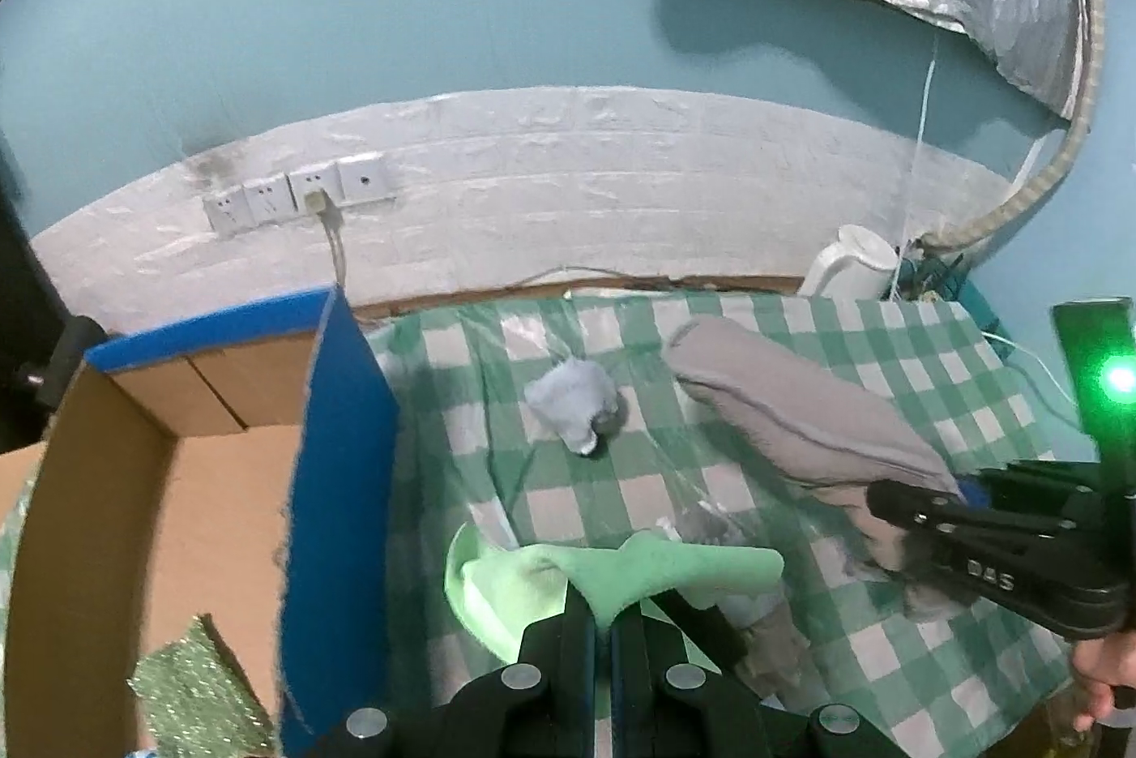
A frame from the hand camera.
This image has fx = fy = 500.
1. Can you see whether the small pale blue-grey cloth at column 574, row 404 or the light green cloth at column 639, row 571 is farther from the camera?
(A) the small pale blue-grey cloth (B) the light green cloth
A
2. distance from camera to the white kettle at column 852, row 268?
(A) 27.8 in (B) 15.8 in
A
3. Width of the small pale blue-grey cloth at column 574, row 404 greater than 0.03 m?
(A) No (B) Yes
B
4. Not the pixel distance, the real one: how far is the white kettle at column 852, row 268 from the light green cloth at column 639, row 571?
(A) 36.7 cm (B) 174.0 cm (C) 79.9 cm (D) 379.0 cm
C
